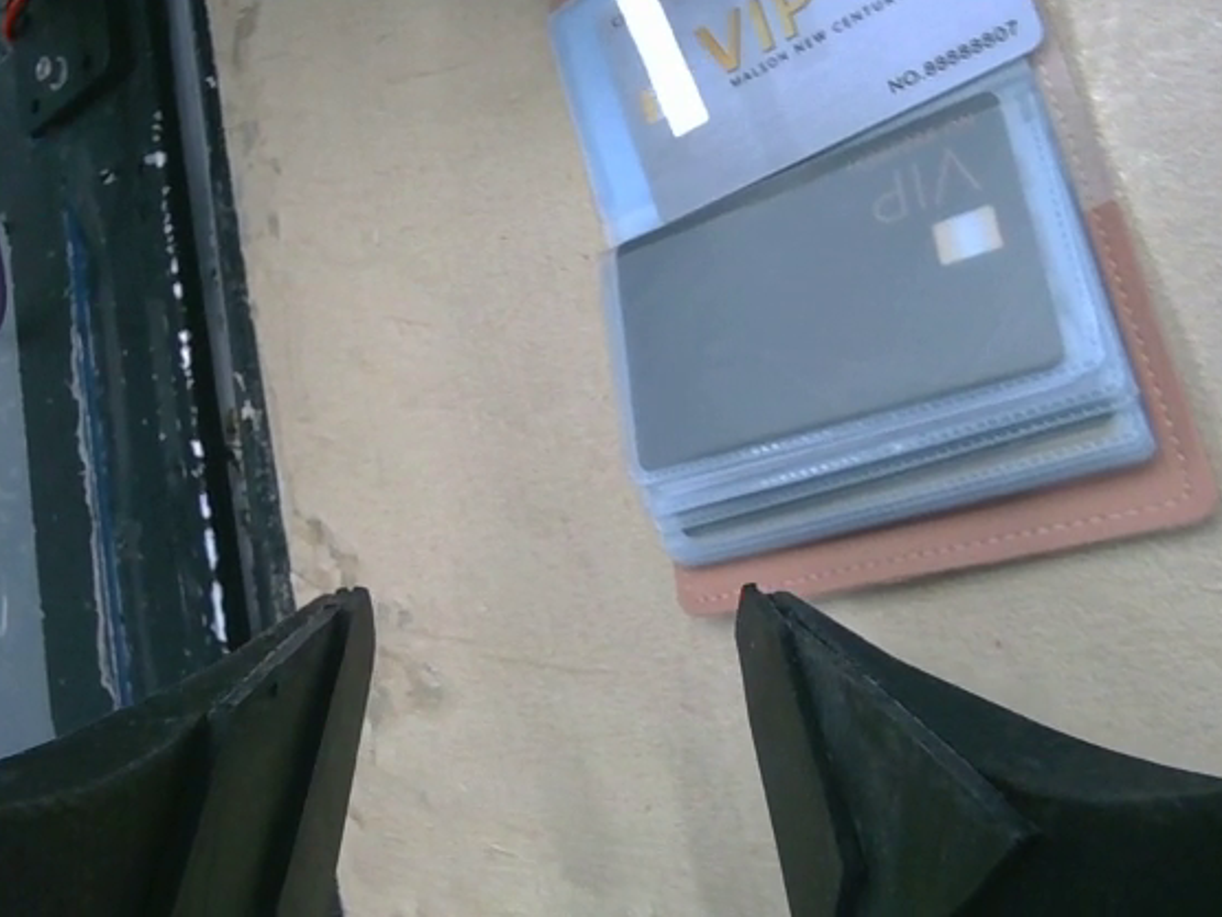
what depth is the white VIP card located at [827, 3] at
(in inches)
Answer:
7.6 in
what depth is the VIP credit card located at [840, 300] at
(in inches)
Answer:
7.3 in
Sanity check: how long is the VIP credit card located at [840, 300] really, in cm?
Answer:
8.6 cm
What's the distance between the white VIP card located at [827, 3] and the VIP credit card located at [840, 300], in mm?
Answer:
62 mm
